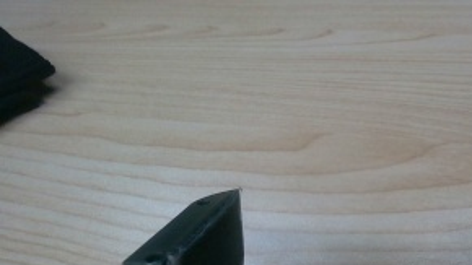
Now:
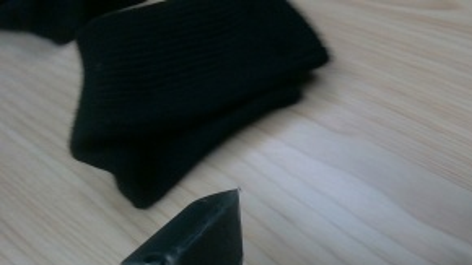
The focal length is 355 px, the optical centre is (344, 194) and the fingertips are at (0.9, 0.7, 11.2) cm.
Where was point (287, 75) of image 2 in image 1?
[15, 83]
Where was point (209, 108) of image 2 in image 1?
out of view
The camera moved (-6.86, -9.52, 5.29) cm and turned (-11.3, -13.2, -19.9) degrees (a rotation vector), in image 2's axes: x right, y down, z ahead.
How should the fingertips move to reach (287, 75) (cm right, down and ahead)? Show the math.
In image 1: (15, 83)
Lens distortion: small
Corrected for the turn = (15, 83) rotated by (11.3, 13.2, 19.9) degrees = (178, -65)
Shift in y = -65 - 75 = -140 px
Pixels from centre = -65 - 194 = -259 px
Depth = (focal length × move down - pixels from centre × move ahead) / shift = (355 × (-9.52) - (-259) × 5.29) / (-140) = (-3379.6 - (-1370.11)) / (-140) = -2009.49 / (-140) = 14.4 cm
Right of the camera = (x - centre x) × depth / focal length = (287 - 344) × 14.4 / 355 = -2.3 cm
Down from the camera = (y - centre y) × depth / focal length = (75 - 194) × 14.4 / 355 = -4.8 cm
From the fingertips = (right, down, depth) - fingertips = (-2.3, -4.8, 14.4) - (0.9, 0.7, 11.2) = (-3.2, -5.5, 3.2) cm
Is that point where the fingertips would close? no
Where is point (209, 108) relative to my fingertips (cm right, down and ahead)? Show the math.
In image 1: out of view, so can't triangulate
Depth ≈ 14.1 cm
Right of the camera = (x - centre x) × depth / focal length = (209 - 344) × 14.1 / 355 = -5.4 cm
Down from the camera = (y - centre y) × depth / focal length = (108 - 194) × 14.1 / 355 = -3.4 cm
From the fingertips = (right, down, depth) - fingertips = (-5.4, -3.4, 14.1) - (0.9, 0.7, 11.2) = (-6.3, -4.1, 2.9) cm
Is that point where the fingertips would close? no
